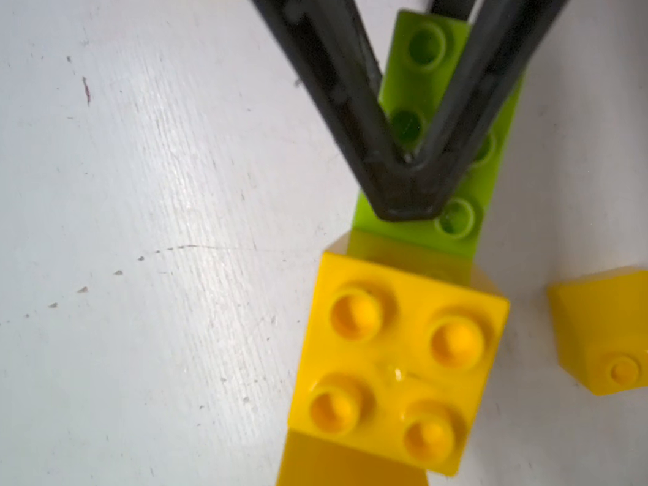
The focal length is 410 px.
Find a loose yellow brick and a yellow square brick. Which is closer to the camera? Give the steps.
Loose yellow brick: at (620, 338), depth: about 13.4 cm
Yellow square brick: at (397, 363), depth: about 7.3 cm
Comparison: 7.3 < 13.4
Closer: yellow square brick
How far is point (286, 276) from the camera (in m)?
0.171
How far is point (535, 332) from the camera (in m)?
0.164
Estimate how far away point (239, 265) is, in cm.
17.3
